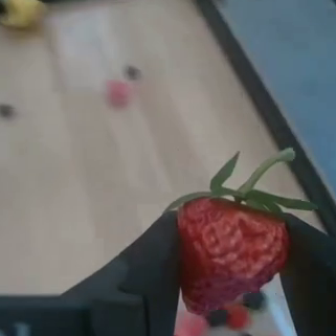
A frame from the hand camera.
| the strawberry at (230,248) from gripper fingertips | 0.9 in |
